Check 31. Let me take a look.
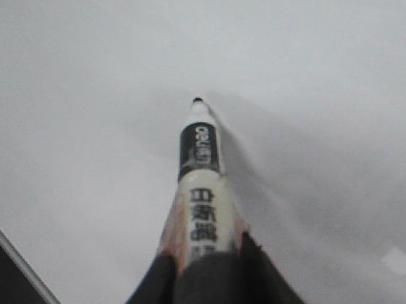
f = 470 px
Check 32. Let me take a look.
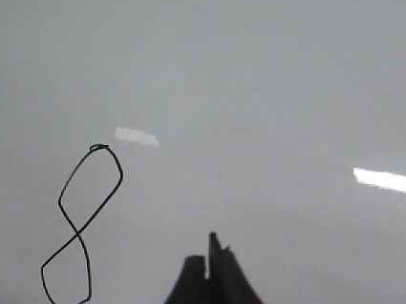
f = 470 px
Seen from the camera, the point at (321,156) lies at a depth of 38.5 cm.
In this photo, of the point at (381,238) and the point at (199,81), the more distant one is the point at (199,81).
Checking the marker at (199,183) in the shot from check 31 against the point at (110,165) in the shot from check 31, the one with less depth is the marker at (199,183) in the shot from check 31.
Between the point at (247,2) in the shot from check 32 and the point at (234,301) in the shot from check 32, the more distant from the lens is the point at (247,2) in the shot from check 32.
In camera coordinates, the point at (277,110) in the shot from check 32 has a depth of 40.3 cm.
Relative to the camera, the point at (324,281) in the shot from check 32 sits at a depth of 37.3 cm.
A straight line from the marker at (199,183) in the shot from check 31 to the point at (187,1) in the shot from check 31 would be 9.1 cm long.
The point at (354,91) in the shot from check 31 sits 15.5 cm from the camera.
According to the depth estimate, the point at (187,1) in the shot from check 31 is 19.1 cm from the camera.
